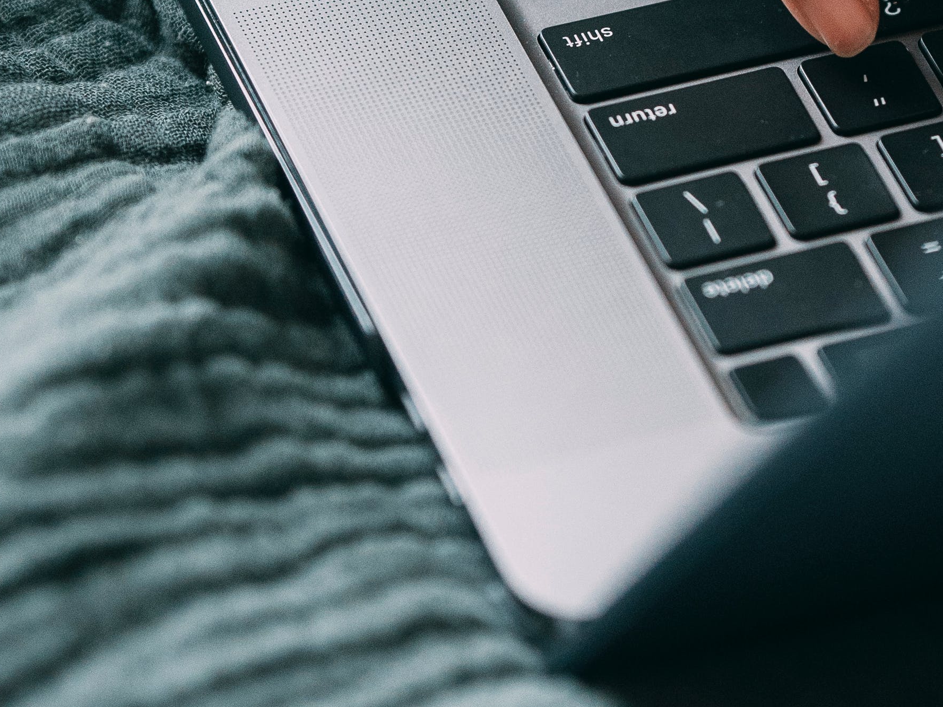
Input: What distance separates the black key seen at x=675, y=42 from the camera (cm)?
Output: approx. 46 cm
